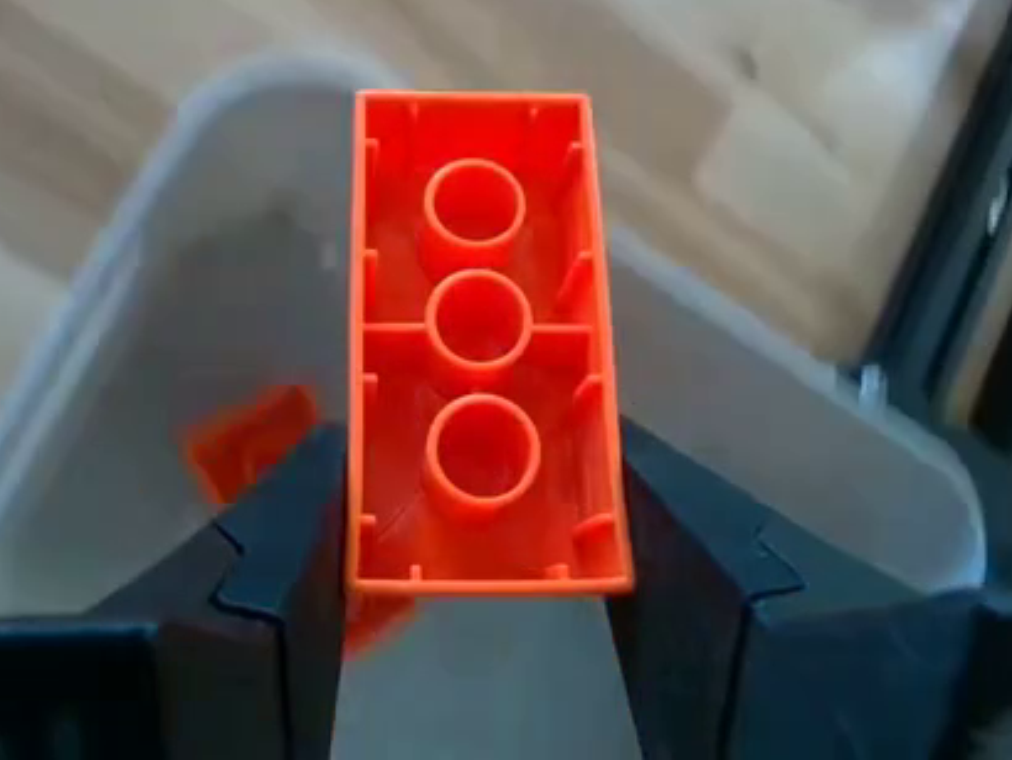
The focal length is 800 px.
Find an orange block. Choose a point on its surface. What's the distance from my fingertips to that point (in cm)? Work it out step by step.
Where the fingertips would meet: at (468, 456), depth ≈ 10.9 cm
Orange block: at (487, 514), depth ≈ 9.0 cm
Forward = object depth − fingertip depth = 9.0 − 10.9 = -1.9 cm
Right of the fingertips ≈ 0.0 cm
Down from the fingertips ≈ 0.3 cm
Distance = √(forward² + right² + down²) = √((-1.9)² + 0.0² + 0.3²) = 1.9 cm
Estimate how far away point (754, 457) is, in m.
0.223
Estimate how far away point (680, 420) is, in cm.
22.8
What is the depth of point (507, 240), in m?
0.099
